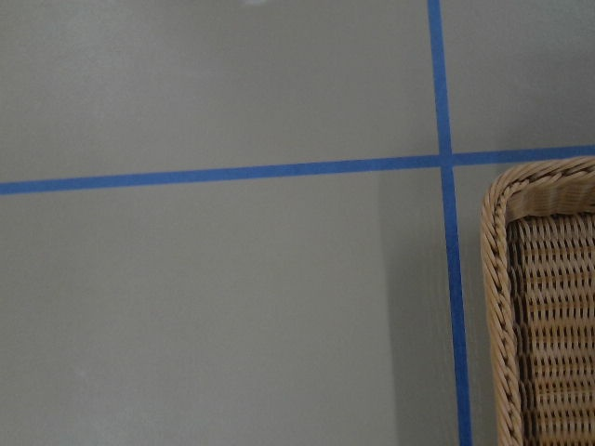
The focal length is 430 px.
**Question:** What depth does the camera see the surface at x=98, y=195 at? A rough figure will do.
**Answer:** 357 mm

**Question:** What depth does the camera see the surface at x=336, y=62 at? A rough figure will do.
**Answer:** 353 mm

**Question:** What depth does the camera see the surface at x=232, y=164 at? A rough figure will do.
**Answer:** 354 mm

**Question:** What depth does the camera see the surface at x=192, y=101 at? A rough figure will do.
**Answer:** 357 mm

**Question:** What depth does the camera see the surface at x=525, y=229 at? A rough figure will do.
**Answer:** 330 mm

**Question:** What depth does the camera see the surface at x=409, y=188 at? A rough figure will do.
**Answer:** 347 mm

